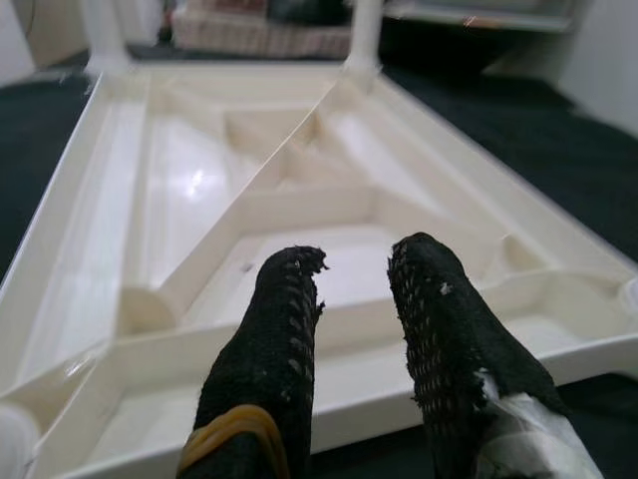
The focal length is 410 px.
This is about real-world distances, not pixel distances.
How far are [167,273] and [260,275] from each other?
12.8 cm

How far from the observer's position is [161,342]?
0.152 m

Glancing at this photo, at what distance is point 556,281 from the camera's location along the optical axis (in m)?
0.205

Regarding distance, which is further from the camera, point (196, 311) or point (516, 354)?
point (196, 311)

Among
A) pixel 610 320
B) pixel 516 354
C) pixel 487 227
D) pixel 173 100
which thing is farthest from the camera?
pixel 173 100

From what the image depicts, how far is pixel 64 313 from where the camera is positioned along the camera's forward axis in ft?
0.565

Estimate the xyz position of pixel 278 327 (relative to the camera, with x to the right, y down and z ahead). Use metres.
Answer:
(-0.007, 0.015, 0.067)

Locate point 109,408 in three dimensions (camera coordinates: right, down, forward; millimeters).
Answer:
(-78, 62, 147)

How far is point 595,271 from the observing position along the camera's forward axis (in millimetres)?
202

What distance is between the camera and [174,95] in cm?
34.7

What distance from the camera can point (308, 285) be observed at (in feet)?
0.274

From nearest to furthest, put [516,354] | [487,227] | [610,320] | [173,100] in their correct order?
[516,354], [610,320], [487,227], [173,100]

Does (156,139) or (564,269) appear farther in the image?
(156,139)

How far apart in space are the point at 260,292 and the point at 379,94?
37.3cm

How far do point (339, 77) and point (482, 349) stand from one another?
1.333ft

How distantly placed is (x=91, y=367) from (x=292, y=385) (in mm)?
122

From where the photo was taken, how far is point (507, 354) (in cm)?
6.1

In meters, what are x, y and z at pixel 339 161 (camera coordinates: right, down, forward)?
(0.013, -0.059, 0.310)

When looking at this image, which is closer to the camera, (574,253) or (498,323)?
(498,323)

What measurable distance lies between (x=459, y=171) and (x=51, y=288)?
0.258 m

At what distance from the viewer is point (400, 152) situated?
328 mm

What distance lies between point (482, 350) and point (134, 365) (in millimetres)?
137

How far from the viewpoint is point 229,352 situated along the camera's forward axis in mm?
65
